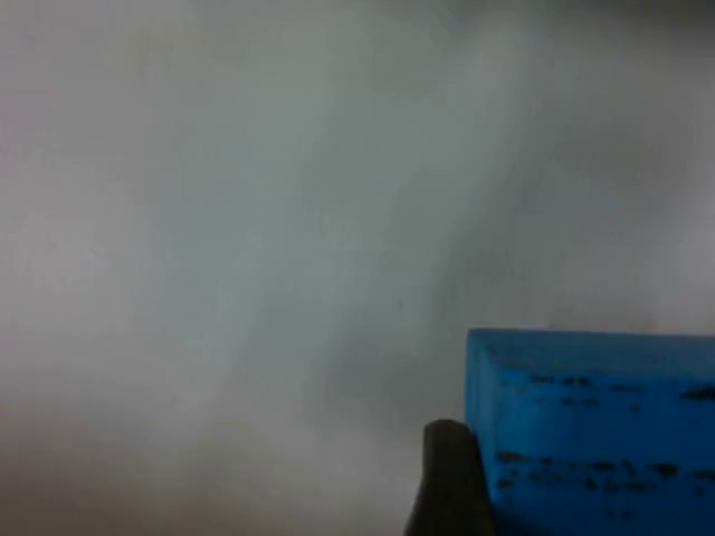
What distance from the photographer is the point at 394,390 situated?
7.13 inches

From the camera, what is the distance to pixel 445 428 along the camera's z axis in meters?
0.111

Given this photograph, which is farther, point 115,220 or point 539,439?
point 115,220

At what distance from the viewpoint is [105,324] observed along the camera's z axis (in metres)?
0.188

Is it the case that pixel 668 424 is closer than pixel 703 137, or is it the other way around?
pixel 668 424

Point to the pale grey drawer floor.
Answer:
(247, 247)

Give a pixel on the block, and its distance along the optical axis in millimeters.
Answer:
(592, 429), 95 millimeters

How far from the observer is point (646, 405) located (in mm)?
95

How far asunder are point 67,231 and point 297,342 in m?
0.073

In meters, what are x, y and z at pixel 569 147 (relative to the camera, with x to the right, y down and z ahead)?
(0.058, -0.038, 0.185)

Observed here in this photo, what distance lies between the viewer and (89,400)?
0.606 ft

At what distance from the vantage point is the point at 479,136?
0.624ft

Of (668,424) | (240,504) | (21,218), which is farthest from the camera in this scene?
(21,218)

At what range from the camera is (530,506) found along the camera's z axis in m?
0.096

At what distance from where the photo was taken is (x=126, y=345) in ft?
0.613

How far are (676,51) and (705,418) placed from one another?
0.370ft

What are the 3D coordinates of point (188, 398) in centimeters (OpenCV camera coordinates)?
(-4.5, 3.0, 18.3)

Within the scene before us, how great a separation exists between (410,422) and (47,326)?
10.3cm

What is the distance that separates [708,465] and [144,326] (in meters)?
0.143
